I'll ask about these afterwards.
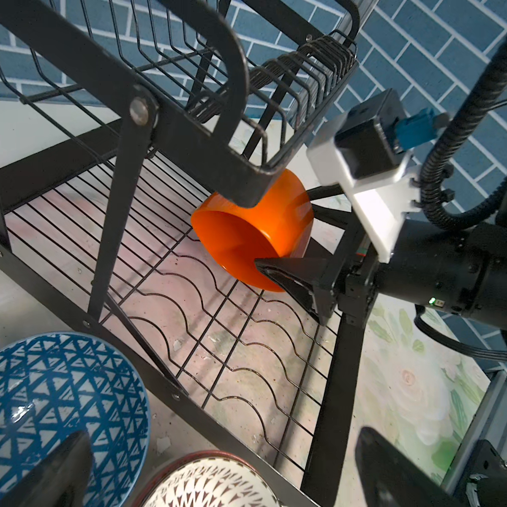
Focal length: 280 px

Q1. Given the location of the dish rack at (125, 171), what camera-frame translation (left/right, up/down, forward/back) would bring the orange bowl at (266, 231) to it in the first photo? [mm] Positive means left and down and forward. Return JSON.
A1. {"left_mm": 77, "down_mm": -12, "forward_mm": -86}

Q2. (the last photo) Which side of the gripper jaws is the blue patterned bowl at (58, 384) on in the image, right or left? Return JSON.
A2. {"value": "left"}

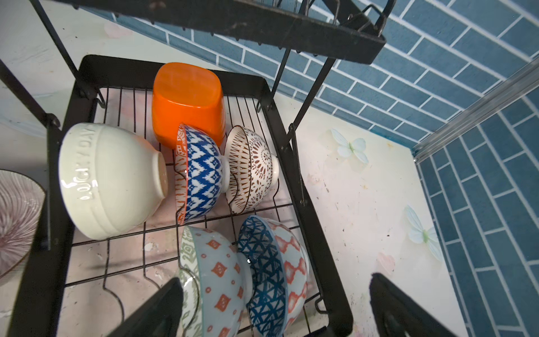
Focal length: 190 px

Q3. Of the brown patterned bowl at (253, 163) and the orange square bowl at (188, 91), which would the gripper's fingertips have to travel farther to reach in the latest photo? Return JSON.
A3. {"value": "orange square bowl"}

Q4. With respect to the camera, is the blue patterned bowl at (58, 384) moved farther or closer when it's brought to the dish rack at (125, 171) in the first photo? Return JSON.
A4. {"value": "closer"}

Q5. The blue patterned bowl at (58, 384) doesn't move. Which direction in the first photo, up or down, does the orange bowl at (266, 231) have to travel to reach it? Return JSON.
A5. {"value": "down"}

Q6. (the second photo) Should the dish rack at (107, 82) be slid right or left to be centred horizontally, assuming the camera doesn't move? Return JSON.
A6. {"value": "right"}

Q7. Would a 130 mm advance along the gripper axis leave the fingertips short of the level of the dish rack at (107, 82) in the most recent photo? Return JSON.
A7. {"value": true}

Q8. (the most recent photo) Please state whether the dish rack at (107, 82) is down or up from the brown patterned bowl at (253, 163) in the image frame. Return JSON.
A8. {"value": "up"}

